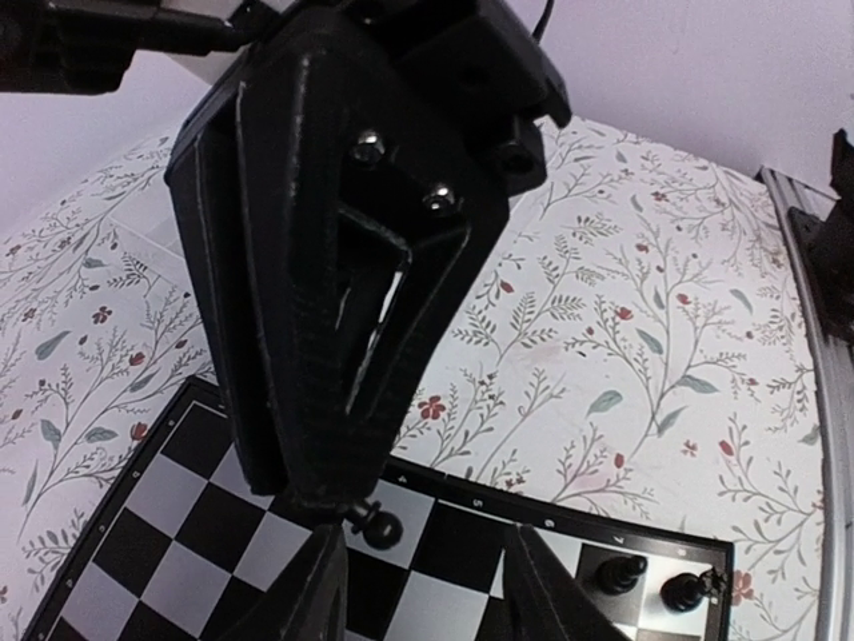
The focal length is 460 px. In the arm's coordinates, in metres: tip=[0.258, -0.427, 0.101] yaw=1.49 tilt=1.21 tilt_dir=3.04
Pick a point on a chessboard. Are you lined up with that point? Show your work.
Chessboard: at (179, 550)
Going straight down, the gripper lands at: (417, 595)
Error right in the picture ~ -0.099 m
Error up in the picture ~ 0.008 m
Picture right, in the arm's axes = (cos(yaw), sin(yaw)) = (cos(1.49), sin(1.49)) = (0.081, 0.997)
Picture up, in the arm's axes = (-sin(yaw), cos(yaw)) = (-0.997, 0.081)
Move = error right * picture right + error up * picture up = -0.099 * (0.081, 0.997) + 0.008 * (-0.997, 0.081) = (-0.016, -0.098) m
Target = tip + move = (0.258, -0.427) + (-0.016, -0.098) = (0.242, -0.525) m
Length of the move = sqrt((-0.016)**2 + (-0.098)**2) = 0.099 m
Lined up (within 0.02 m)? 0.099 >= 0.02, so no
